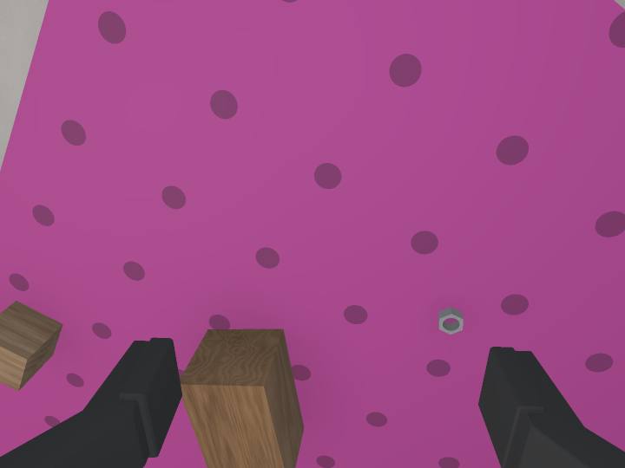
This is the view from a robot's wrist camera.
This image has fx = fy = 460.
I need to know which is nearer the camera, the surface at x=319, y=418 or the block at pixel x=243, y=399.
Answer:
The block at pixel x=243, y=399.
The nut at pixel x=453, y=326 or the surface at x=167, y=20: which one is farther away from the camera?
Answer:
The nut at pixel x=453, y=326.
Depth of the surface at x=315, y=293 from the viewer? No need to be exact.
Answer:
20 centimetres.
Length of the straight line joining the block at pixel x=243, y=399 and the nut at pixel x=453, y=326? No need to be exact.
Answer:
9 centimetres.
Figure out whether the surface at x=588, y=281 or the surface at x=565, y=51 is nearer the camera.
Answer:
The surface at x=565, y=51.
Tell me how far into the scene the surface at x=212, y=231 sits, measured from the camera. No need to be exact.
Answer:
20 centimetres.
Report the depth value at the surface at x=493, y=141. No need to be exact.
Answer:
16 centimetres.
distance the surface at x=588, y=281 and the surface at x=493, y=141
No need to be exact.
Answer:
7 centimetres.
